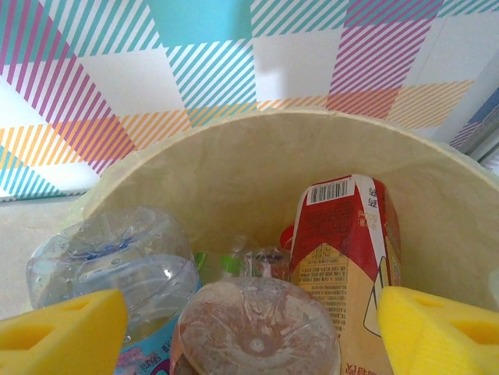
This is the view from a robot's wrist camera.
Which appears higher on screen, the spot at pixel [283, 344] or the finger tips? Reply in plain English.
The finger tips are higher in the image.
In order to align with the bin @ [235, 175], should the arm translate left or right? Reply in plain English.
Aligning the TCP with the bin @ [235, 175] requires a shift to the left.
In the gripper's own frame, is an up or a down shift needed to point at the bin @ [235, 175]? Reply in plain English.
In the end effector's frame, pointing straight at the bin @ [235, 175] requires the gripper to move down.
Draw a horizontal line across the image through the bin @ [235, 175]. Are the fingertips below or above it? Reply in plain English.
The fingertips appear below the bin @ [235, 175] in the image.
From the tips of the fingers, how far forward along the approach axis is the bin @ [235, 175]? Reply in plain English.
Counting only the direction the gripper points, the bin @ [235, 175] is ahead of the jaw tips by 14.8 cm.
